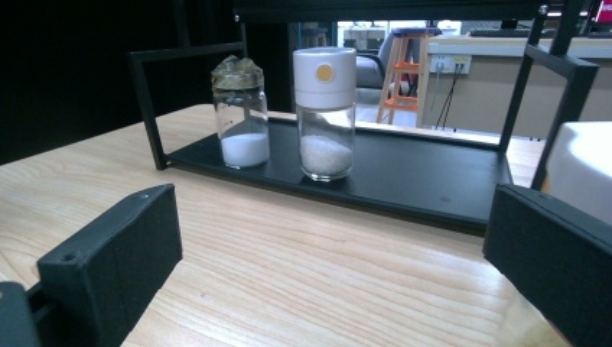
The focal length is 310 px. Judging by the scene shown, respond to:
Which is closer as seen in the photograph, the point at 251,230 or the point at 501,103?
the point at 251,230

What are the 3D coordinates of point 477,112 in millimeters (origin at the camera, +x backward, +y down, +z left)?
(-1488, -291, -819)

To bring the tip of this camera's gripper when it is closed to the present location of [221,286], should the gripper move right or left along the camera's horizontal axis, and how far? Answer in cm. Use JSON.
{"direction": "left", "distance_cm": 6.7}

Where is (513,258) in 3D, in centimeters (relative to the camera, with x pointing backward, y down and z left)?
(-8.2, 2.2, -5.5)

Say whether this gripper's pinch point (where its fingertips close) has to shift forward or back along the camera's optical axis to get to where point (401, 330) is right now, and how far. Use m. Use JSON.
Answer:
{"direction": "forward", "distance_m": 0.072}

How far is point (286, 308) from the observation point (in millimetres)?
200

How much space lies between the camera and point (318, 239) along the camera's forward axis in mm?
262

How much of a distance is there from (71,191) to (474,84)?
1.58 meters

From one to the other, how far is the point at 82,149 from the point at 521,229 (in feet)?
1.80

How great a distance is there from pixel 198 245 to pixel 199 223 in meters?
0.03

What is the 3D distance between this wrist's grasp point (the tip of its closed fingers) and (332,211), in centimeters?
18.9

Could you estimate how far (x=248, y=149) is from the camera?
358 millimetres

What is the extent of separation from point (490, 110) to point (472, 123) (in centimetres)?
9.2

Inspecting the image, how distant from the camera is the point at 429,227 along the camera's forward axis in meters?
0.28

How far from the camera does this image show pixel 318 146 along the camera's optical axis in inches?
12.27

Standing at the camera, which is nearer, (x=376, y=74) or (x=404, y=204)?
(x=404, y=204)

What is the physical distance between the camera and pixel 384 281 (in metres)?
0.22

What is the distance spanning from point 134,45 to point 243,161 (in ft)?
3.10

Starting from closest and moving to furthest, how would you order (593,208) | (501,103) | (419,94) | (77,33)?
(593,208) → (77,33) → (501,103) → (419,94)

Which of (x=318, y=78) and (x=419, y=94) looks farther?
(x=419, y=94)

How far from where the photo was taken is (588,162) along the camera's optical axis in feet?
0.27

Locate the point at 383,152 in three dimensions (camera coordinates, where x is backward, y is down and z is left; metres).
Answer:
(-0.396, -0.026, -0.098)

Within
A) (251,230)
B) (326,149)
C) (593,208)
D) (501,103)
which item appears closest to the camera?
(593,208)

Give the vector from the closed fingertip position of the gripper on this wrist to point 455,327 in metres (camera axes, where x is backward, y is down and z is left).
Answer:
(-0.073, 0.085, -0.080)

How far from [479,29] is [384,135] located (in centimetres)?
159.1

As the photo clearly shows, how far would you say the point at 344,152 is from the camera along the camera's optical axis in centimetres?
31.6

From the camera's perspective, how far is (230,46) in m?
0.47
